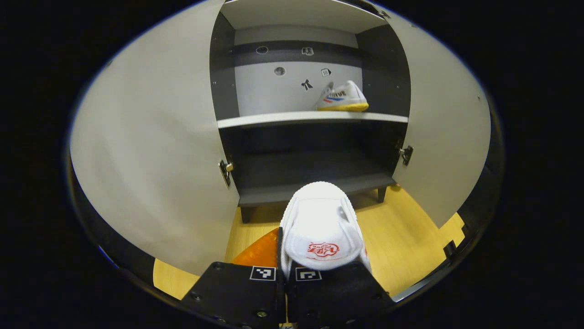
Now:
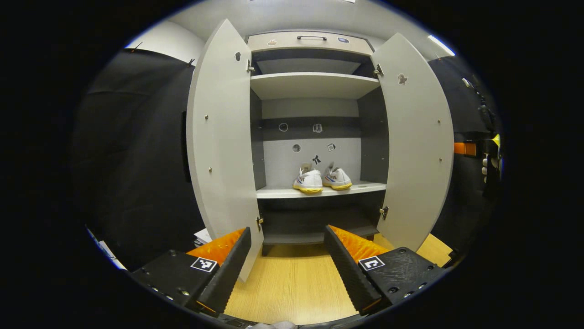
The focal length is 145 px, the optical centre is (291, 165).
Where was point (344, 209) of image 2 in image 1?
[344, 151]
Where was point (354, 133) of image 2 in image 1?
[354, 61]
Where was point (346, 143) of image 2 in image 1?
[345, 70]
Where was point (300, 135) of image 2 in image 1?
[284, 57]
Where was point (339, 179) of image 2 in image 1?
[351, 95]
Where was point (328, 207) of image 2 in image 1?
[322, 146]
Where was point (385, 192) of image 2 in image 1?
[406, 126]
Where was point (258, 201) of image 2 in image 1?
[222, 133]
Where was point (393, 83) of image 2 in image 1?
out of view
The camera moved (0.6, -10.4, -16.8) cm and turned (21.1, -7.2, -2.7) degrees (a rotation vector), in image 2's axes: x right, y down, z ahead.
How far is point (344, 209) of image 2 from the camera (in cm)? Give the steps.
Same point in image 1: (344, 151)
Lens distortion: too large to triangulate
Depth by eye ≈ 64.0 cm
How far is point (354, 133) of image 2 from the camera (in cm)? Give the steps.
Same point in image 1: (354, 61)
Lens distortion: too large to triangulate
Depth by eye ≈ 67.1 cm
